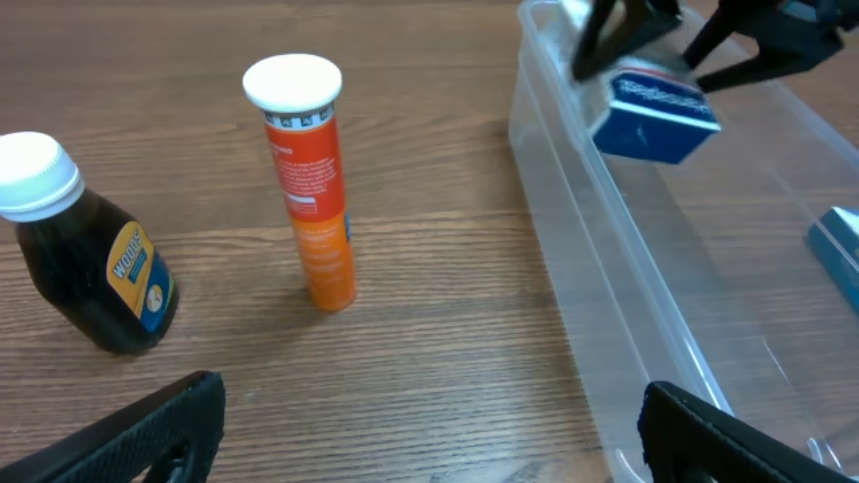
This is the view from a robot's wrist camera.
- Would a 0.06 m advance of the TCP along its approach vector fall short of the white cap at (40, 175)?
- Yes.
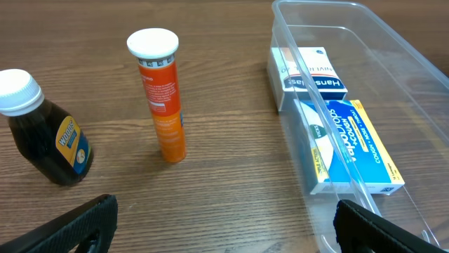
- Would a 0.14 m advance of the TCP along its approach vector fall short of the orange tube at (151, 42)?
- No.
